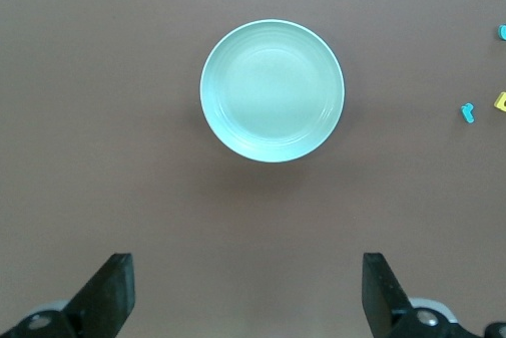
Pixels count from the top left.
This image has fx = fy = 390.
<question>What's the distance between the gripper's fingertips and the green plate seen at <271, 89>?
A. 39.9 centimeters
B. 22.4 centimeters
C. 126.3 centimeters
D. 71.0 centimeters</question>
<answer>A.</answer>
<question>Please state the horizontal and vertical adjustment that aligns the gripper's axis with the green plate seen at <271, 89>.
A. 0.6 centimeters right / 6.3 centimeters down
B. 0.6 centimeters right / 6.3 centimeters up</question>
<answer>B.</answer>
